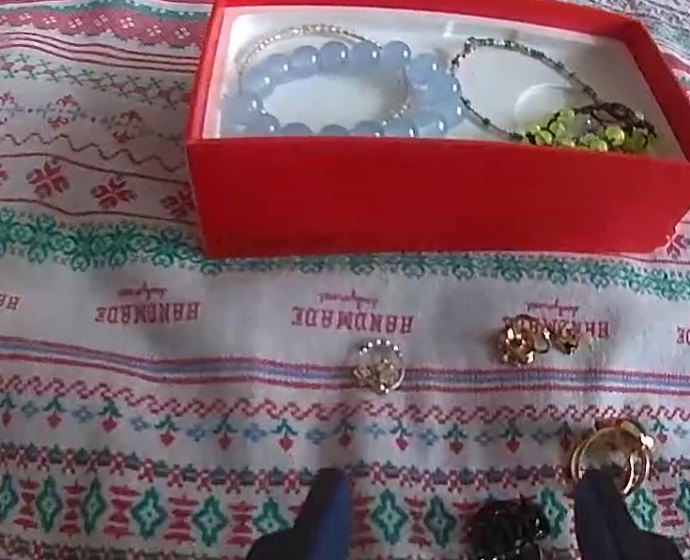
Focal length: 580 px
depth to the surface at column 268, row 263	194 mm
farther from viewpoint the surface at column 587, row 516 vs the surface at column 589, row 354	The surface at column 589, row 354
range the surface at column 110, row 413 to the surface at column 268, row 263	71 mm
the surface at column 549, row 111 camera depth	201 mm
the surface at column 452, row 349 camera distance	186 mm
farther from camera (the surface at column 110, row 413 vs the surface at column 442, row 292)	The surface at column 442, row 292
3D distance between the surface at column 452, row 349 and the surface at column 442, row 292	19 mm
